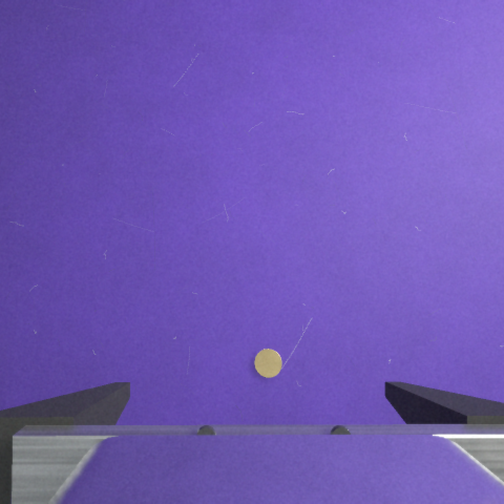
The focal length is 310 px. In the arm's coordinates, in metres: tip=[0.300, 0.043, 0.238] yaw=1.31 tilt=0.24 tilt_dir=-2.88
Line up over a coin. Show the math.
Coin: at (268, 362)
Spot straight below the gripper: (265, 356)
Gap right in the picture ≈ 0.003 m
Gap up in the picture ≈ -0.006 m
Picture right, in the arm's axes = (cos(yaw), sin(yaw)) = (cos(1.31), sin(1.31)) = (0.258, 0.966)
Picture up, in the arm's axes = (-sin(yaw), cos(yaw)) = (-0.966, 0.258)
Move = gap right × picture right + gap up × picture up = 0.003 × (0.258, 0.966) + (-0.006) × (-0.966, 0.258) = (0.007, 0.001) m
New position = tip + move = (0.300, 0.043) + (0.007, 0.001) = (0.307, 0.044) m
Length of the move = √(0.007² + 0.001²) = 0.007 m
Lined up already (within 0.02 m)? 0.007 < 0.02, so yes
